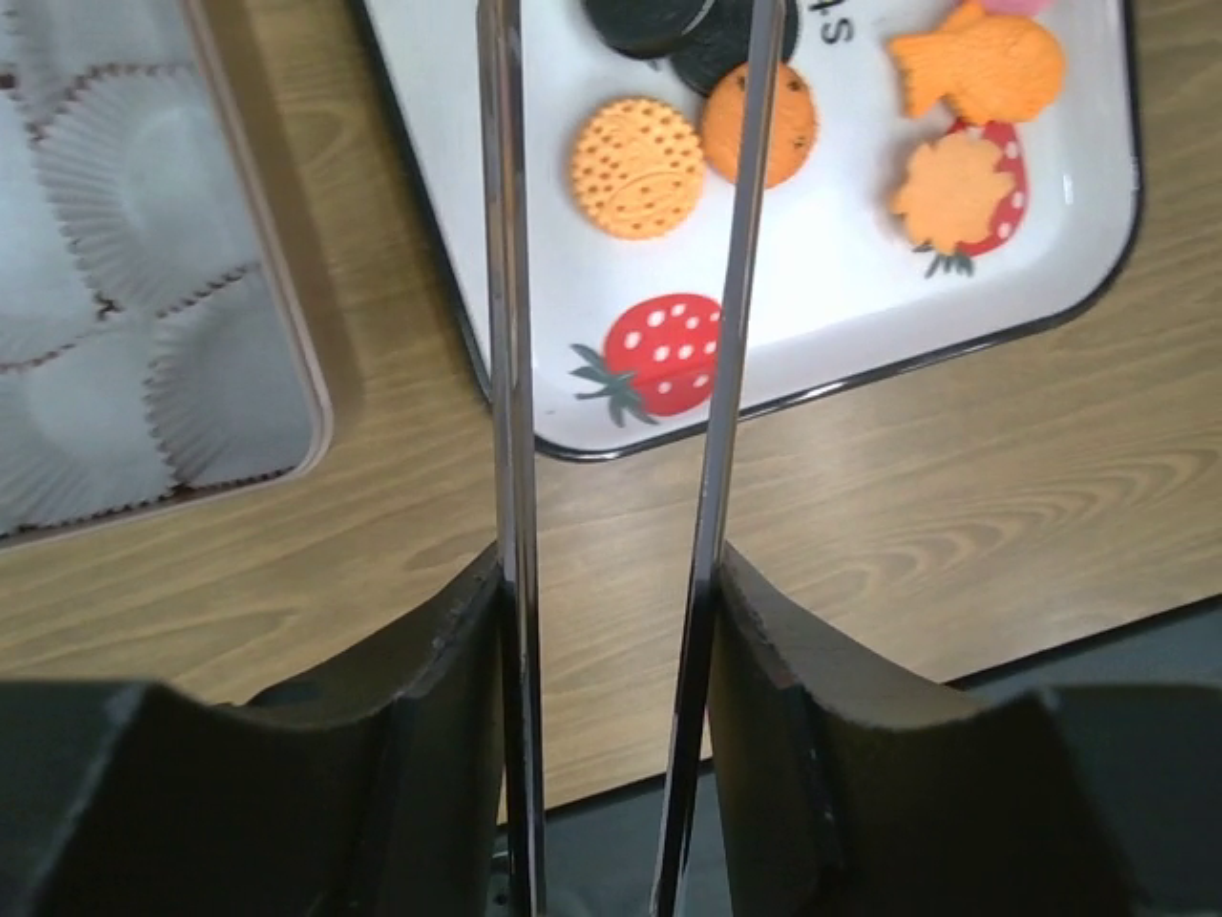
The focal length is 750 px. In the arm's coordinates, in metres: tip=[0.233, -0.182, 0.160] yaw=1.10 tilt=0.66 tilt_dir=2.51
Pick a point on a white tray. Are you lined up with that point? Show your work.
White tray: pixel (846, 314)
Spot straight below the gripper: (567, 426)
Offset right in the picture ≈ 0.113 m
Offset up in the picture ≈ 0.041 m
Picture right, in the arm's axes = (cos(yaw), sin(yaw)) = (cos(1.10), sin(1.10)) = (0.454, 0.891)
Picture up, in the arm's axes = (-sin(yaw), cos(yaw)) = (-0.891, 0.454)
Move = offset right * picture right + offset up * picture up = 0.113 * (0.454, 0.891) + 0.041 * (-0.891, 0.454) = (0.015, 0.119) m
Goal = tip + move = (0.233, -0.182) + (0.015, 0.119) = (0.248, -0.063) m
Length of the move = sqrt(0.015^2 + 0.119^2) = 0.120 m
Lined up (within 0.02 m)? 0.120 >= 0.02, so no
